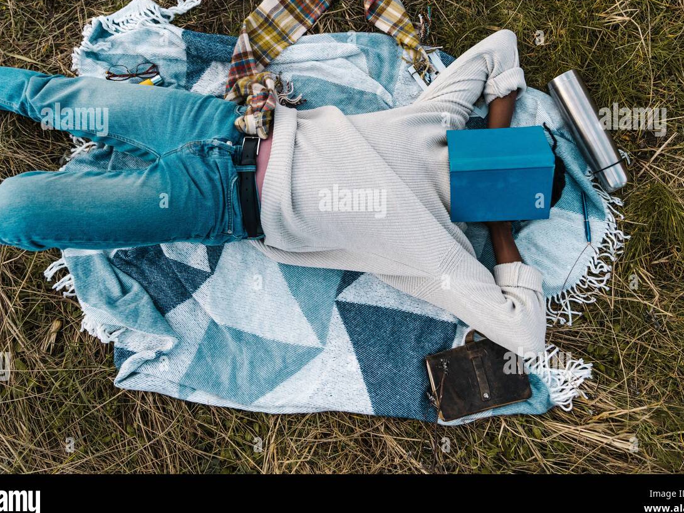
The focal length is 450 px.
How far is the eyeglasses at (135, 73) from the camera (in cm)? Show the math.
Opposite edges: (105, 76), (158, 70)
Physical span ~ 25.2 cm
Apparent span = sqrt((158 - 105)**2 + (76 - 70)**2) = 53 px
Distance from the camera = focal length * physical span / apparent span = 450 * 25.2 / 53 = 214.0 cm
